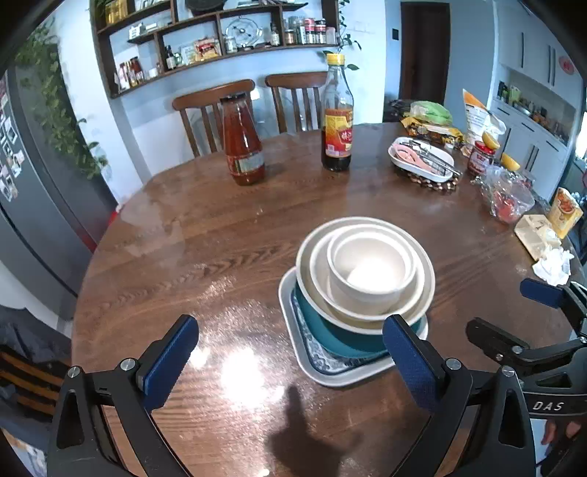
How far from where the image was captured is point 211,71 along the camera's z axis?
3.018 feet

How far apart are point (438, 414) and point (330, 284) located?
15.9 centimetres

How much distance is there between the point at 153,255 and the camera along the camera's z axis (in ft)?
1.11

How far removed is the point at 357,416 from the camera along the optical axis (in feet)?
0.58

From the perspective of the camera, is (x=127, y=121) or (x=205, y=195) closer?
(x=205, y=195)

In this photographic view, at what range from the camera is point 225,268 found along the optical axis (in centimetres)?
31.0

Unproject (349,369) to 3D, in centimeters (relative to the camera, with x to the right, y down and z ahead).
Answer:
(5.9, 12.0, 20.2)

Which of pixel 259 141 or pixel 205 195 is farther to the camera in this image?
pixel 205 195

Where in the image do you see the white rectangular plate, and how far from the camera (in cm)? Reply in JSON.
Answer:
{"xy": [341, 374], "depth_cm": 19.9}

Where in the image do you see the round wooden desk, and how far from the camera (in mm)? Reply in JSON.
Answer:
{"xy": [220, 235], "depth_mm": 353}

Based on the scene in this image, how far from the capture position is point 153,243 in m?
0.36

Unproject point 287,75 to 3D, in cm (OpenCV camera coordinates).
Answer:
(-2.0, -91.9, 92.5)

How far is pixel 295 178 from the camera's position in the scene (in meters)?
0.44

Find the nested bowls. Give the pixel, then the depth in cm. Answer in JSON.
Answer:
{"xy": [371, 272], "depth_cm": 22.3}

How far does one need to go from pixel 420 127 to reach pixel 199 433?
84.8cm

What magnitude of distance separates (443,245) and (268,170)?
0.38 metres

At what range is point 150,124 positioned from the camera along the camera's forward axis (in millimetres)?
1020

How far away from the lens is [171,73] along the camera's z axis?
0.77m

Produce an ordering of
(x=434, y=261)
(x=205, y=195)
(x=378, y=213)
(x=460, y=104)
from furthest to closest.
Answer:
(x=460, y=104) > (x=205, y=195) > (x=378, y=213) > (x=434, y=261)

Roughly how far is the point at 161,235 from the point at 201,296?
0.567 ft

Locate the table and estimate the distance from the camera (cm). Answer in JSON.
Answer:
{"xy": [228, 257], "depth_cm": 32.3}
